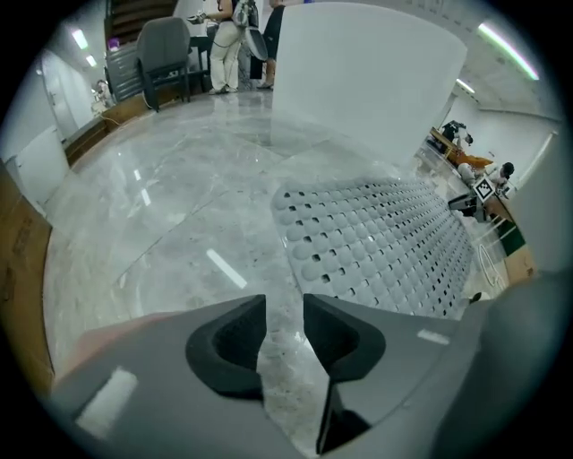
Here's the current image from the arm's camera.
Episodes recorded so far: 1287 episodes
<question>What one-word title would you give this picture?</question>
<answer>Workspace</answer>
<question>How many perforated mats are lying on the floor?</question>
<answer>Just one</answer>
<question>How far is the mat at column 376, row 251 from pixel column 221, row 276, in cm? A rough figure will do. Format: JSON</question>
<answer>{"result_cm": 22}</answer>
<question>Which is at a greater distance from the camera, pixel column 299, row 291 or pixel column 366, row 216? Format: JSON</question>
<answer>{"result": "pixel column 366, row 216"}</answer>
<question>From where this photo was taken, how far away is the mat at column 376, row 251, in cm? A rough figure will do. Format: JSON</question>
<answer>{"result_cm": 19}</answer>
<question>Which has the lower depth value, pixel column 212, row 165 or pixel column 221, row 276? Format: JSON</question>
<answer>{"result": "pixel column 221, row 276"}</answer>
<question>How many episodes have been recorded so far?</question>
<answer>So far, 1287 episodes have been recorded.</answer>
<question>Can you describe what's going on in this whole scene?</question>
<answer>A wide, fisheye view looks across a shiny, pale marble-like floor, with two dark gripper fingers in the foreground. A grey mat full of holes lies near a large white panel. In the background there are people standing near a chair, and cluttered work areas along the right side.</answer>
